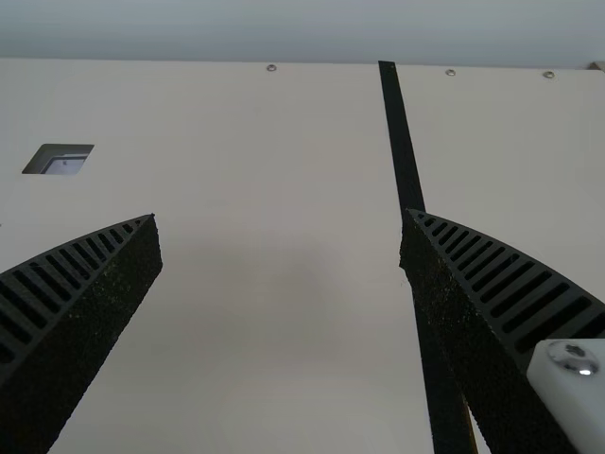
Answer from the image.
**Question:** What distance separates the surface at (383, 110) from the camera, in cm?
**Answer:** 47.0

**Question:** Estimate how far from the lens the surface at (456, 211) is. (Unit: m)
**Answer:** 0.367

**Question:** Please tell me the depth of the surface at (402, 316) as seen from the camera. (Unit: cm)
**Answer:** 29.6

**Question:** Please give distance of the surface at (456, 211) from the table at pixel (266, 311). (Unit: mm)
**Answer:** 211

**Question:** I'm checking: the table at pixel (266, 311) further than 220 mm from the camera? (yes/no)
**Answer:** yes

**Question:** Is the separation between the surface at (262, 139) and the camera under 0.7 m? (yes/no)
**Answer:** yes

